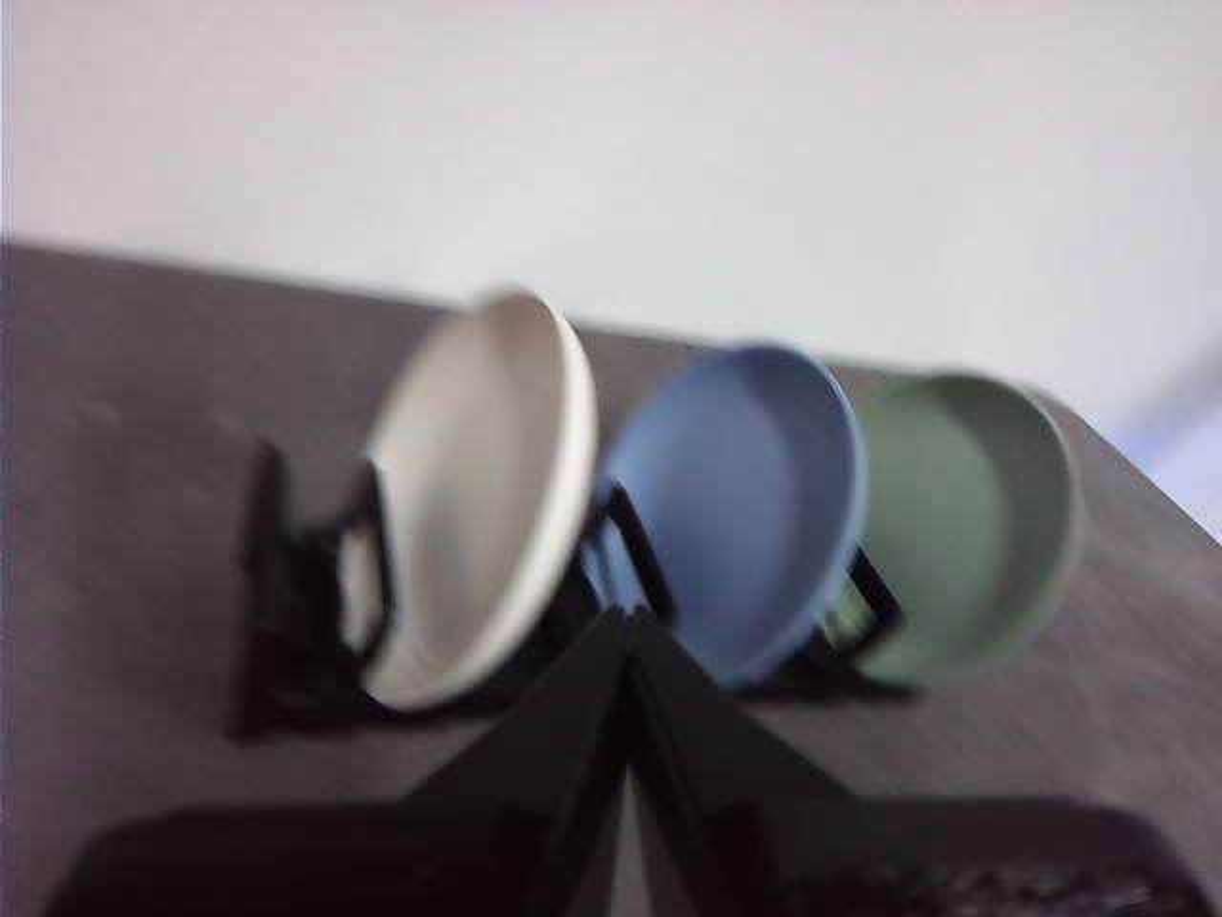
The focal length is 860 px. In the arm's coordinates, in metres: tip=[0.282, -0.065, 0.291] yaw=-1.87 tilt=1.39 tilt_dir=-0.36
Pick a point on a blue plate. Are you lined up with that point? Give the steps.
Blue plate: at (739, 459)
Going straight down, the gripper lands: below the image
Gap right in the image ≈ 0.117 m
Gap up in the image ≈ 0.335 m
Image right, in the arm's axes = (cos(yaw), sin(yaw)) = (cos(-1.87), sin(-1.87)) = (-0.295, -0.956)
Image up, in the arm's axes = (-sin(yaw), cos(yaw)) = (0.956, -0.295)
Move = gap right · image right + gap up · image up = 0.117 · (-0.295, -0.956) + 0.335 · (0.956, -0.295) = (0.286, -0.211) m
Goal = tip + move = (0.282, -0.065) + (0.286, -0.211) = (0.568, -0.276) m
Length of the move = √(0.286² + (-0.211)²) = 0.355 m
Lined up (within 0.02 m)? 0.355 ≥ 0.02, so no
